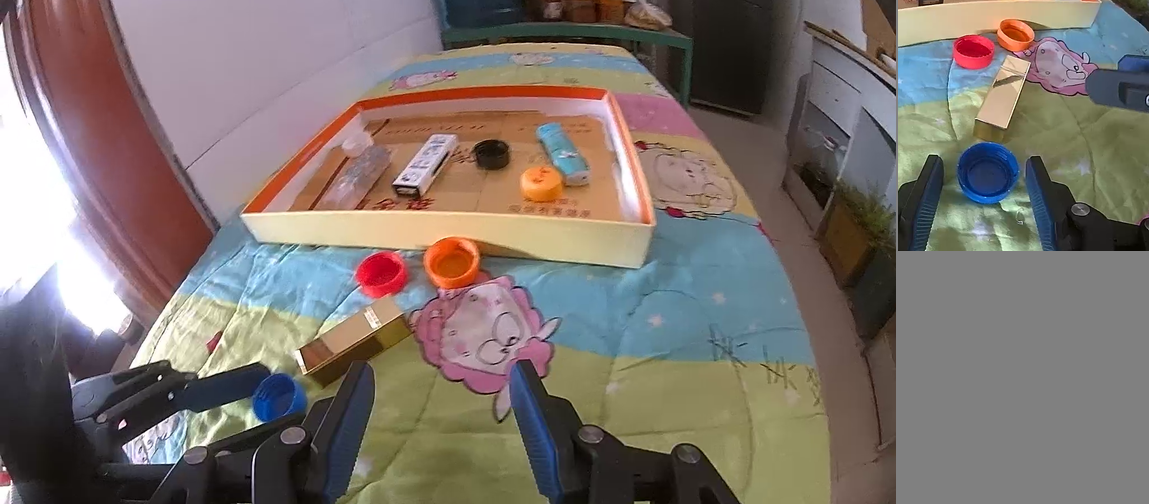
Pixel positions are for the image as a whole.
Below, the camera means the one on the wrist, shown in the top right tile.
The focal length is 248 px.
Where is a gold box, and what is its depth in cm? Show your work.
Location: (1002, 104)
Edge pixels: (987, 93), (1016, 105)
Apparent span = √((1016 − 987)² + (105 − 93)²) = 31 px
Real span ≈ 1.8 cm
Distance = focal length × real span ÷ apparent span = 248 × 1.8 ÷ 31 = 14.4 cm
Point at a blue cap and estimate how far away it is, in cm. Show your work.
Location: (988, 178)
Edge pixels: (957, 165), (1017, 180)
Apparent span = √((1017 − 957)² + (180 − 165)²) = 62 px
Real span ≈ 3.0 cm
Distance = focal length × real span ÷ apparent span = 248 × 3.0 ÷ 62 = 12.0 cm
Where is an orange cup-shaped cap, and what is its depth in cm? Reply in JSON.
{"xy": [1015, 35], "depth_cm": 20.8}
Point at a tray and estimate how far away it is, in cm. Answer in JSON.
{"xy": [931, 32], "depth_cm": 18.6}
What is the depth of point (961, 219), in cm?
10.9
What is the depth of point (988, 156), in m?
0.128
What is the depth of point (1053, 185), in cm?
9.1
